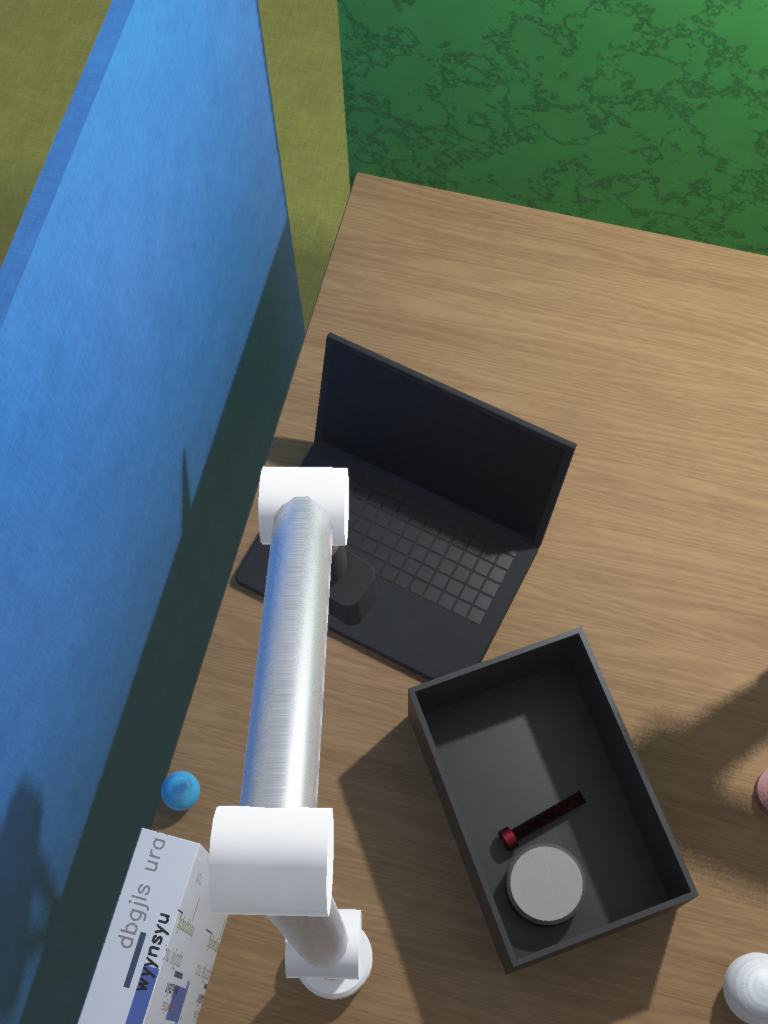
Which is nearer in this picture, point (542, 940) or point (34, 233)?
point (34, 233)

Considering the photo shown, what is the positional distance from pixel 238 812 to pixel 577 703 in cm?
82.8

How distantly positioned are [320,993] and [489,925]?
19.0 centimetres

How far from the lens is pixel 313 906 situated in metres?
0.795

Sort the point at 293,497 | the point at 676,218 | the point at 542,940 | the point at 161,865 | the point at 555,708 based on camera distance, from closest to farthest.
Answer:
the point at 293,497 < the point at 161,865 < the point at 542,940 < the point at 555,708 < the point at 676,218

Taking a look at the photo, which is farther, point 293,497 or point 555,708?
point 555,708

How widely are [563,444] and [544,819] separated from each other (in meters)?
0.410

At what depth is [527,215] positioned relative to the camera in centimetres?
183.2

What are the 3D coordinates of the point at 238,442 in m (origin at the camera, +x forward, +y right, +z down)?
(2.056, -0.216, -0.103)

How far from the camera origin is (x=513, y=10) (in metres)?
1.512

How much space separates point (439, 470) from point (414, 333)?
230 millimetres

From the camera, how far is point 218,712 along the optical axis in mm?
1587

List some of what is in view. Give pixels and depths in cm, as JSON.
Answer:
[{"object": "bolt", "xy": [539, 821], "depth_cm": 151.2}, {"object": "can", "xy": [545, 885], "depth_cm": 147.1}]

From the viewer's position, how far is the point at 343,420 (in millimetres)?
1644

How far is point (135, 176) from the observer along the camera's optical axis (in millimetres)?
1355

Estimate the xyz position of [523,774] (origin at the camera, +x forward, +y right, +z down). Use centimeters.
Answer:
(155.1, 15.6, 29.4)

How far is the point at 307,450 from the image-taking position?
1.709m

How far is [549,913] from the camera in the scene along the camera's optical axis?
4.790 ft
